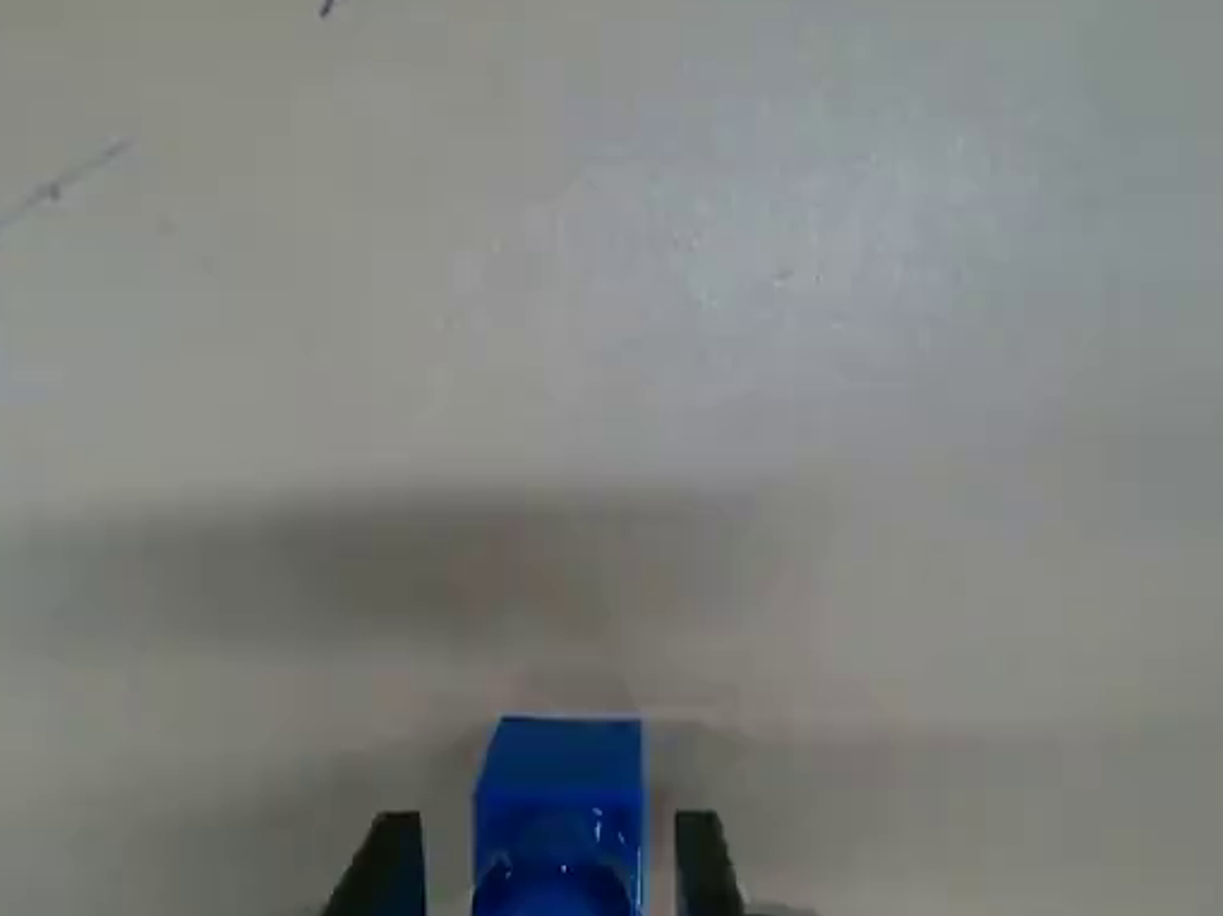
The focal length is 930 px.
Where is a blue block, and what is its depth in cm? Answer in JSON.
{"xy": [557, 852], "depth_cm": 14.8}
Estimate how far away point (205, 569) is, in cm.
19.4
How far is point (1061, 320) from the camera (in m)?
0.184
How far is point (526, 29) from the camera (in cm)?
17.9
